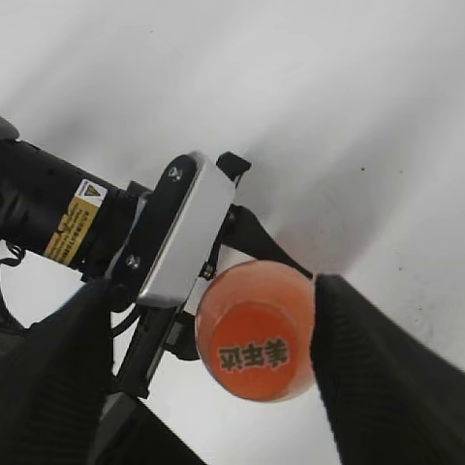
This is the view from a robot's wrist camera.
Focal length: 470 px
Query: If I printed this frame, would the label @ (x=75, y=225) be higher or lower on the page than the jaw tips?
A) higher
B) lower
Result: A
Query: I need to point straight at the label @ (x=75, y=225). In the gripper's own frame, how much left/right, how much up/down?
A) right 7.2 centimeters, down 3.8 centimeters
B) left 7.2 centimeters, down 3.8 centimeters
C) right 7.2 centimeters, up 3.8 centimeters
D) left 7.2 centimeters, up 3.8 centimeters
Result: B
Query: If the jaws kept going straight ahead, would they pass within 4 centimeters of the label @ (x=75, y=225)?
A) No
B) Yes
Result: A
